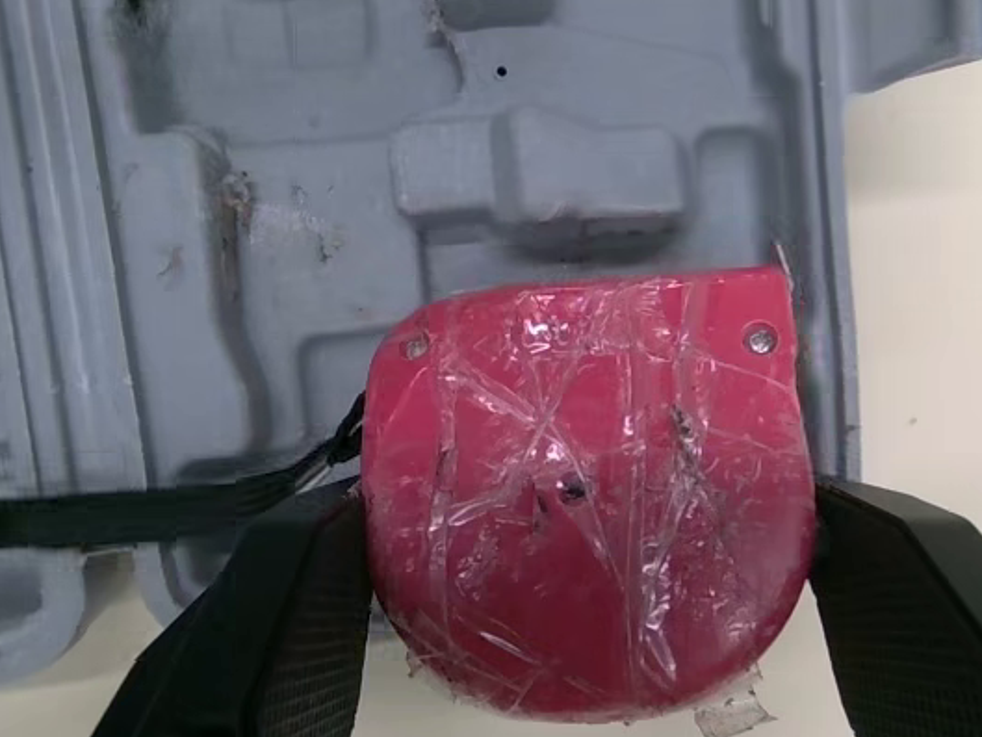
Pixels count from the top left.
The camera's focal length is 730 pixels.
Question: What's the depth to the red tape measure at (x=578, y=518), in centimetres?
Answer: 8.7

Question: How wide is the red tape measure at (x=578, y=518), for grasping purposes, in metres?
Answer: 0.055

